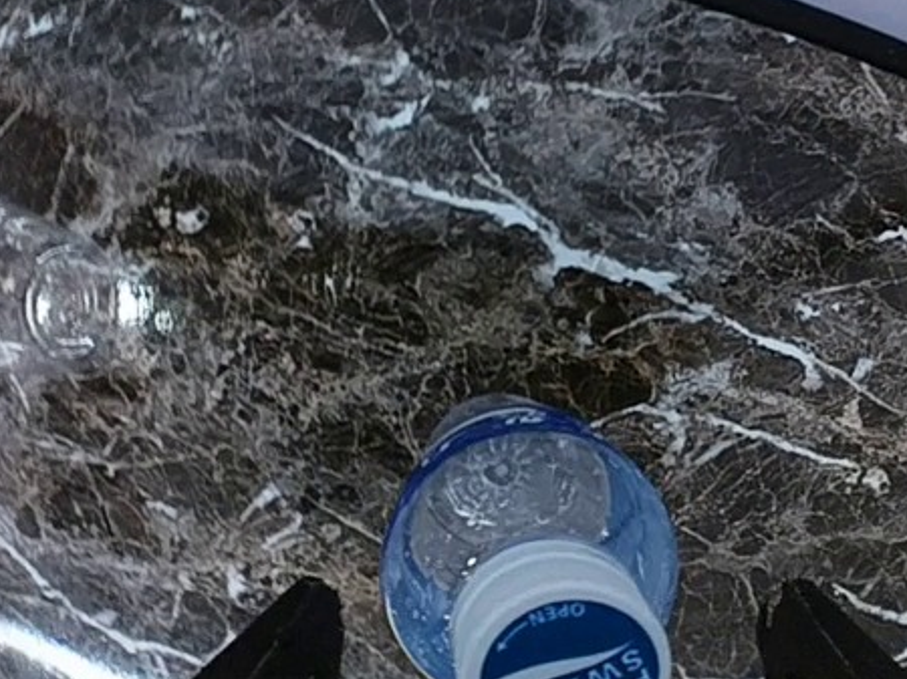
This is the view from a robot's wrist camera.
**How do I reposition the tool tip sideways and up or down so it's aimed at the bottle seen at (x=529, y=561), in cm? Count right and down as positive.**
[-0.4, -0.9]

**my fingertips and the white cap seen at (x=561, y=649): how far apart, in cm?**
1.2

